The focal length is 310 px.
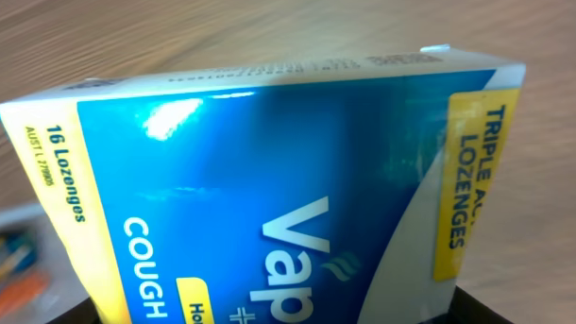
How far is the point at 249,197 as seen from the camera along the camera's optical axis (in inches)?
2.19

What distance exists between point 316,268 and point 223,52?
26.4 cm

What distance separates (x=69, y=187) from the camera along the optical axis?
0.054 meters

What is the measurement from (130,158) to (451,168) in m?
0.057

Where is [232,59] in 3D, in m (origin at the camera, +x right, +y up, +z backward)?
(-0.052, 0.095, -0.284)

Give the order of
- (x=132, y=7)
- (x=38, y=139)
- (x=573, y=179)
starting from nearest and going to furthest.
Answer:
(x=38, y=139), (x=573, y=179), (x=132, y=7)

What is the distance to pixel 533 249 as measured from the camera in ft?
0.869

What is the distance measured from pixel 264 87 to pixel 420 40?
254 millimetres

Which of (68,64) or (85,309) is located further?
(68,64)

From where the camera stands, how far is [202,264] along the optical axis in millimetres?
60

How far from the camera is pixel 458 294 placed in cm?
6.7

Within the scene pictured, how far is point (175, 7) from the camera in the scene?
11.25 inches

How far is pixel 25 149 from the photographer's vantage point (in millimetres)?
51

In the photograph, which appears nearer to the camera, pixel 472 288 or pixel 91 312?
pixel 91 312

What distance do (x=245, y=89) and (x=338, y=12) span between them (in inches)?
9.86

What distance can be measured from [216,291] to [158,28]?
0.298 metres

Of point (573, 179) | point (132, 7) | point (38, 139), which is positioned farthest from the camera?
point (132, 7)

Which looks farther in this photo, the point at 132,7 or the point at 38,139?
the point at 132,7

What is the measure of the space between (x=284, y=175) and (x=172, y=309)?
3.9 cm

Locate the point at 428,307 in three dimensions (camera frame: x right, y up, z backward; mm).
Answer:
(30, -31, -66)

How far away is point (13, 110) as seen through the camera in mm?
49

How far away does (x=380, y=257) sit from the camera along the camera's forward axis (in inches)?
2.40

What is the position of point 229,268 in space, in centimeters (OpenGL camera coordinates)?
(-1.2, -2.1, -6.0)
